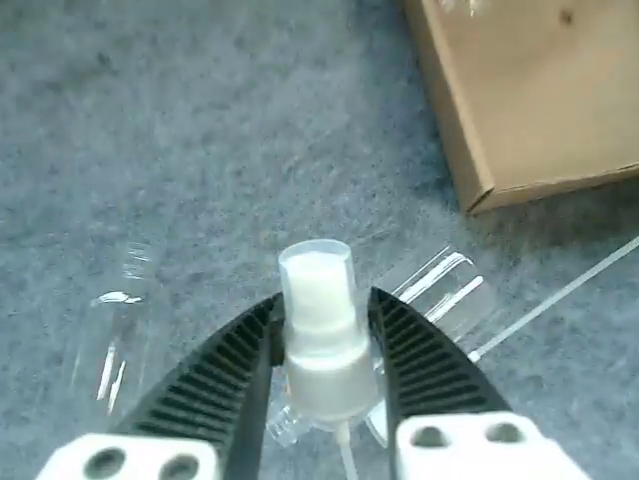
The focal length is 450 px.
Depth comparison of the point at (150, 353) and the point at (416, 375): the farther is the point at (150, 353).
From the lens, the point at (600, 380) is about 0.205 m away.
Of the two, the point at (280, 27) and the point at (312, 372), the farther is the point at (280, 27).
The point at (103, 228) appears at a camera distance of 0.237 m.
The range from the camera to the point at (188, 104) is 0.246 m.
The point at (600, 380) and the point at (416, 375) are 0.159 m apart.
